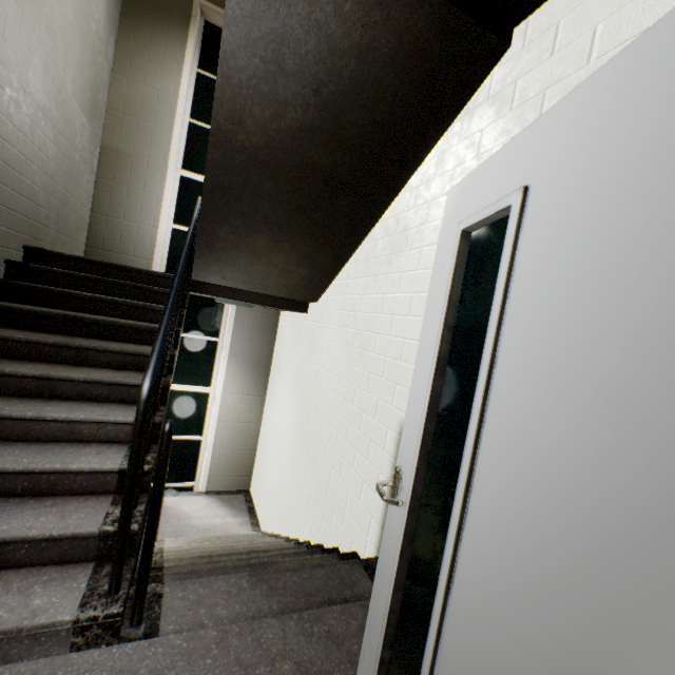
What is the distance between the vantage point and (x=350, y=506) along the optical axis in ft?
9.19

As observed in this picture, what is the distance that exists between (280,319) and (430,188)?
4.11 metres

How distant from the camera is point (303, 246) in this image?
11.1 ft

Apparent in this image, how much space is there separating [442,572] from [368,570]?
1.62 metres

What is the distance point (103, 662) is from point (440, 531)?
1.52 metres

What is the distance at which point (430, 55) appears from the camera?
1.95 m

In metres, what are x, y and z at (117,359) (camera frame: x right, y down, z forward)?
(-1.72, 0.17, 2.64)

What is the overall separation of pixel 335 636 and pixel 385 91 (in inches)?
121

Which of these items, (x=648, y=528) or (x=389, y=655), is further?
(x=389, y=655)

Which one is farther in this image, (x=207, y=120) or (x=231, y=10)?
(x=207, y=120)

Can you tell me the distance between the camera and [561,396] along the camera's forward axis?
595 mm

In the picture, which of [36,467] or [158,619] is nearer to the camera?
[158,619]

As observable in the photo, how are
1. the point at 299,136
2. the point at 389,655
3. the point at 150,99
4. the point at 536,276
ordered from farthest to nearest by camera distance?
the point at 150,99, the point at 299,136, the point at 389,655, the point at 536,276

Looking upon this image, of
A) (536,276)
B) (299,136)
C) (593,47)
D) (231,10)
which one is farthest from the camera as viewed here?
(299,136)

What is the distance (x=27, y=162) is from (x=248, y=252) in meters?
2.09

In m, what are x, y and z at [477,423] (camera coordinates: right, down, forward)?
(0.33, 0.21, 0.81)

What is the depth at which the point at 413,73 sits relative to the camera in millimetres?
2027

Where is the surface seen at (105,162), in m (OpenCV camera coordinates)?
(-3.37, -2.54, 4.91)

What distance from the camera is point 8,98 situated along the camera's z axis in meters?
2.68

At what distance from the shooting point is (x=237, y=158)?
249 cm

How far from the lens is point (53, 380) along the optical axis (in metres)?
2.25

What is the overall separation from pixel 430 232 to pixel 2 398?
297cm

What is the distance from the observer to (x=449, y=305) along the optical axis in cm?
108
